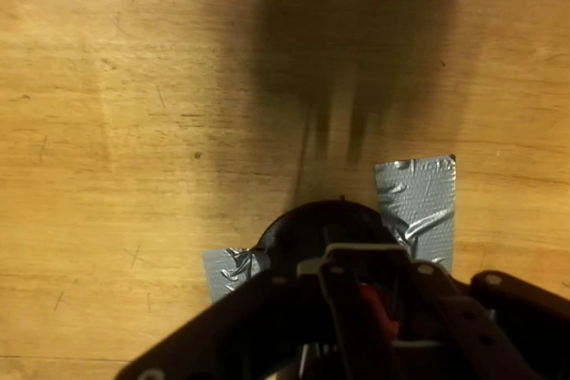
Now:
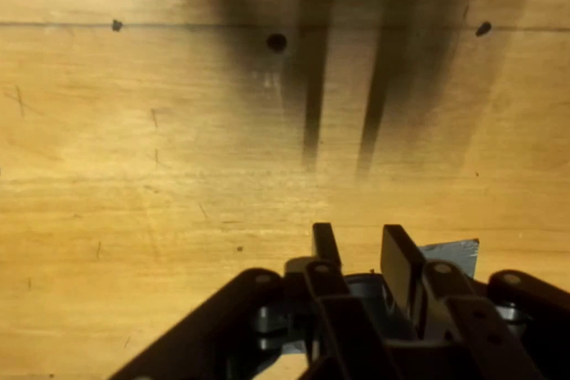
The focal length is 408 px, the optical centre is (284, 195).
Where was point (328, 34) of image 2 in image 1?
out of view
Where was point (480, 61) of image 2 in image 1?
out of view
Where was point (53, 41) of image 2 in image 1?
out of view
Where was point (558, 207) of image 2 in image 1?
[531, 115]
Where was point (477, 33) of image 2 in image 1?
out of view
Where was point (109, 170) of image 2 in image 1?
[67, 35]
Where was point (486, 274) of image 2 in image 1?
[468, 212]
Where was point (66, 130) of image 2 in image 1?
out of view
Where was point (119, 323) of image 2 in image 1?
[55, 267]
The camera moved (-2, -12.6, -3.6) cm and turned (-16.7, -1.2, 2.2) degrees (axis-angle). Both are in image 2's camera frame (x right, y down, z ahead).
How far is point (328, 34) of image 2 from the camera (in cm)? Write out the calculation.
In image 1: out of view, so can't triangulate
Estimated depth: about 17.8 cm
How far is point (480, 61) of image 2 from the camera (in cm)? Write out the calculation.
In image 1: out of view, so can't triangulate
Estimated depth: about 18.7 cm
